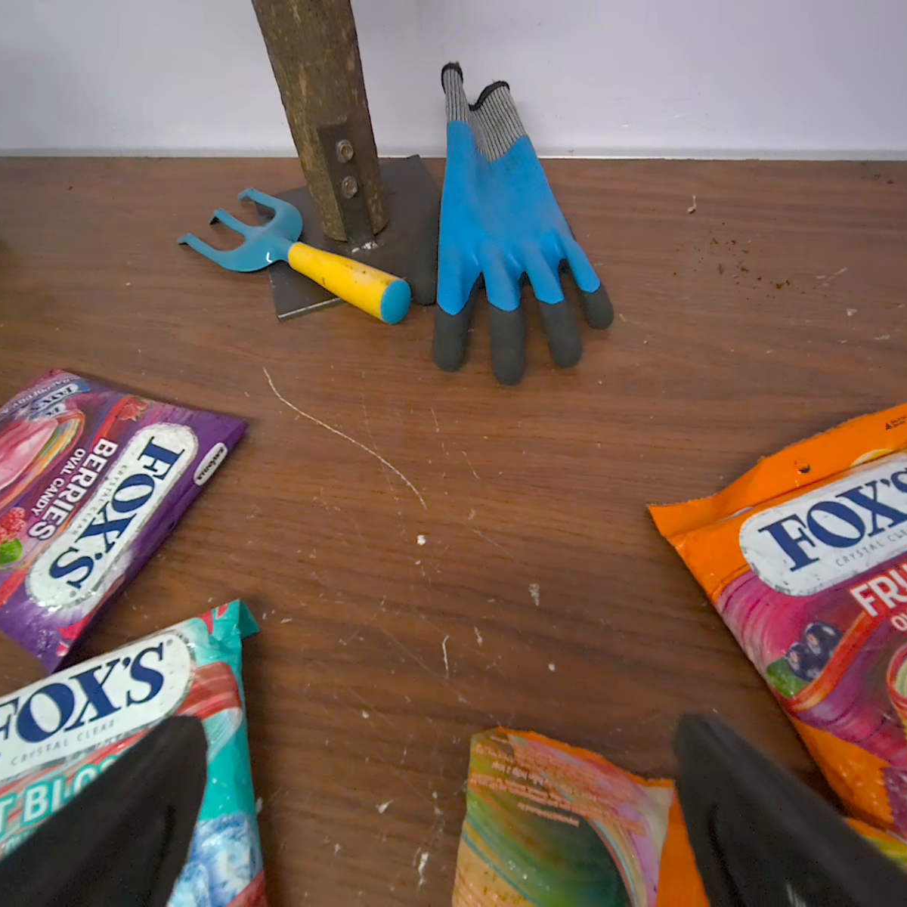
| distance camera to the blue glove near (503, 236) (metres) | 0.335 |
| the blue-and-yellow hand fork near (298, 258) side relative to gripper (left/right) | left |
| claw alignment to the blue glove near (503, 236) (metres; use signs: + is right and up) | 0.053, 0.060 |
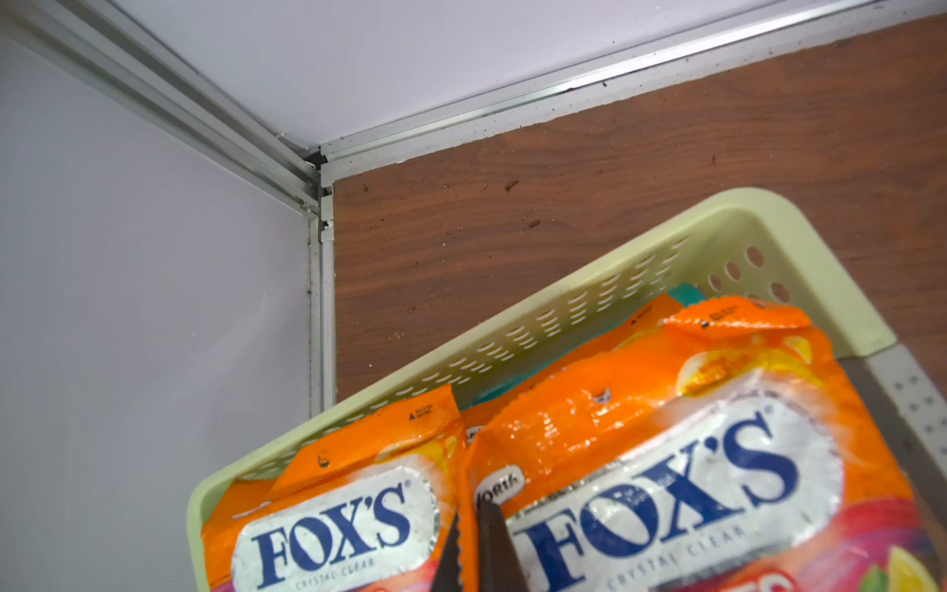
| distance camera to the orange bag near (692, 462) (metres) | 0.083 |
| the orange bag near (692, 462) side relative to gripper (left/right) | right |
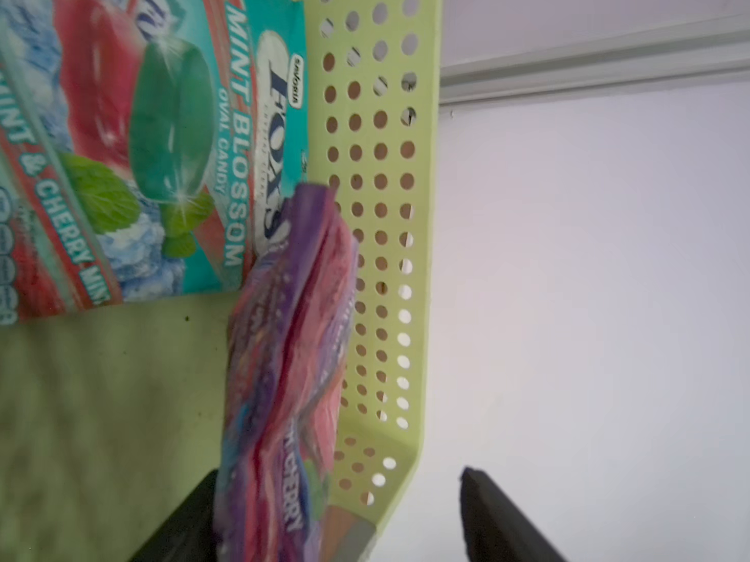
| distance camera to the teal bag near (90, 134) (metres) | 0.094 |
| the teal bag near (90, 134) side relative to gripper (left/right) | left |
